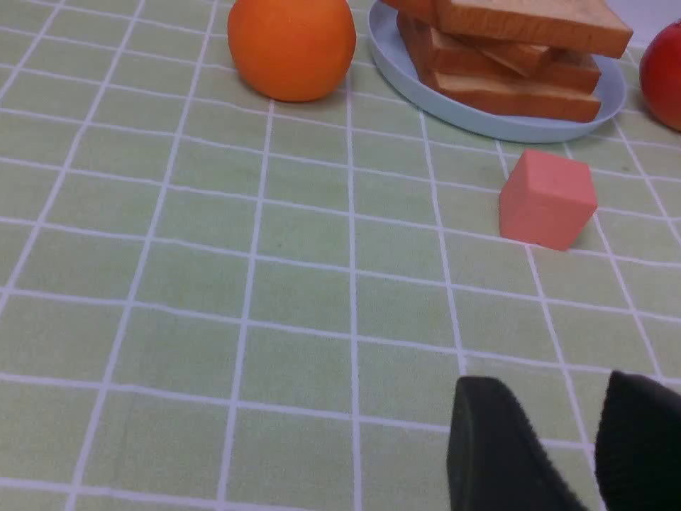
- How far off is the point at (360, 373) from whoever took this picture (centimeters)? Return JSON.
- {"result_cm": 26.8}
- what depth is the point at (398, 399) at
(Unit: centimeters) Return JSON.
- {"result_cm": 26.4}
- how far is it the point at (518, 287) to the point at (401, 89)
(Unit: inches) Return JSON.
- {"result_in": 6.4}
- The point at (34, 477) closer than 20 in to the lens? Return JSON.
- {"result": true}
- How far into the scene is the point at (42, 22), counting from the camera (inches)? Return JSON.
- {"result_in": 15.6}
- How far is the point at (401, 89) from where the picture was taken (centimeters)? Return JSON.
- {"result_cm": 42.0}
